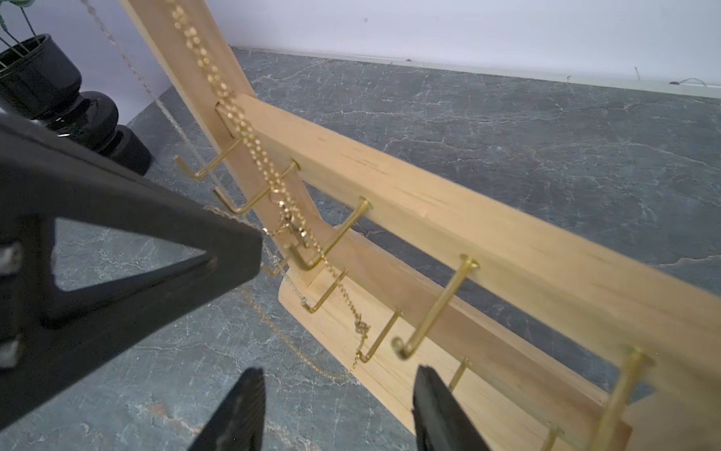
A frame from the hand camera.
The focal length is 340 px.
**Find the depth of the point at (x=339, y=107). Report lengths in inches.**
18 in

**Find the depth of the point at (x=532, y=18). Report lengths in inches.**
15 in

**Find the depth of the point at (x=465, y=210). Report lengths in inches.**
4 in

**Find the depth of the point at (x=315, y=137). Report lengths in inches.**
5 in

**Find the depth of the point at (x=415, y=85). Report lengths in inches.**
17 in

